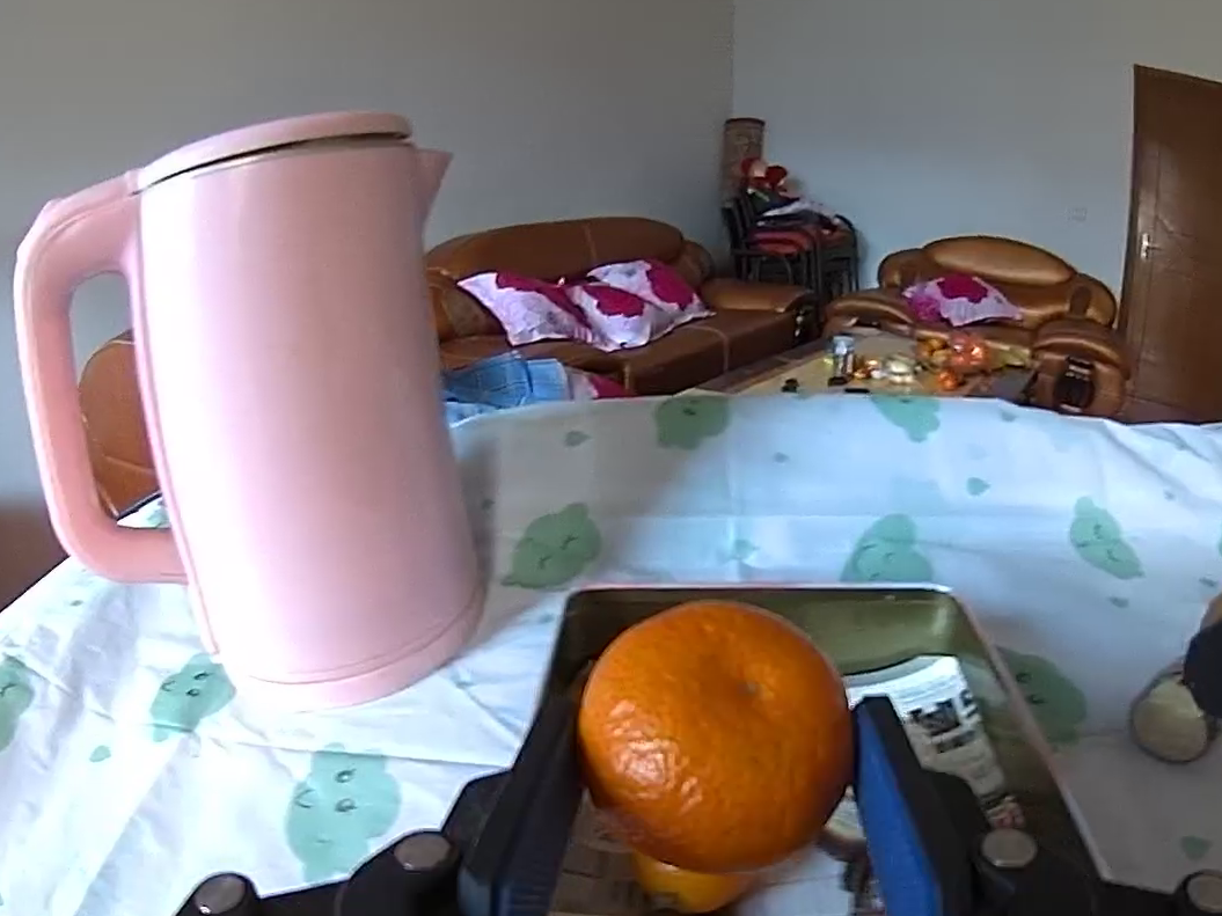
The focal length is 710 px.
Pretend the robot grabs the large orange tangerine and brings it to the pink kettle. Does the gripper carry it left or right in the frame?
left

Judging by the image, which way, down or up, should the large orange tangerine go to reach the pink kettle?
up

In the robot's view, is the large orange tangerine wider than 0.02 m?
yes

